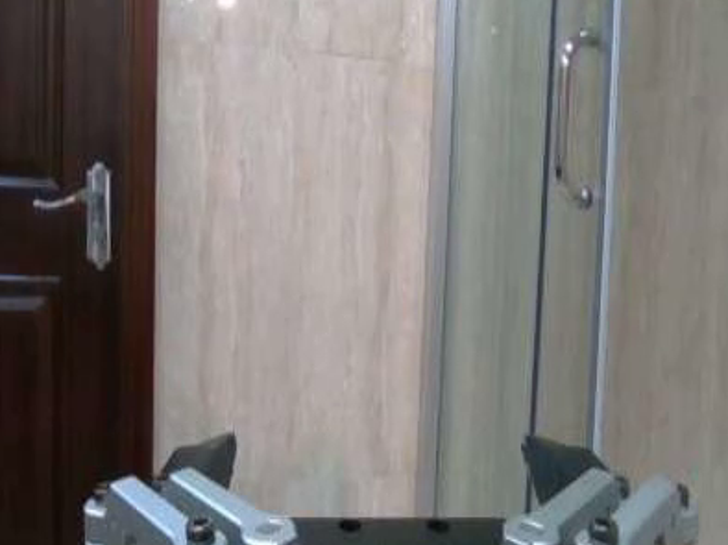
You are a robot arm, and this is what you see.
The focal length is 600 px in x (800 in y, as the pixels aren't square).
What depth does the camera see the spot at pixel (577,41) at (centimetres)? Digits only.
74.2
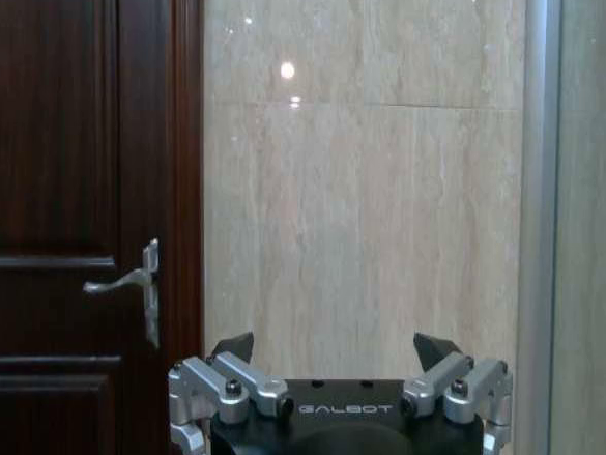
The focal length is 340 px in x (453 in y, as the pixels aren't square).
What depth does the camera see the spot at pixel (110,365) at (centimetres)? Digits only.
64.6
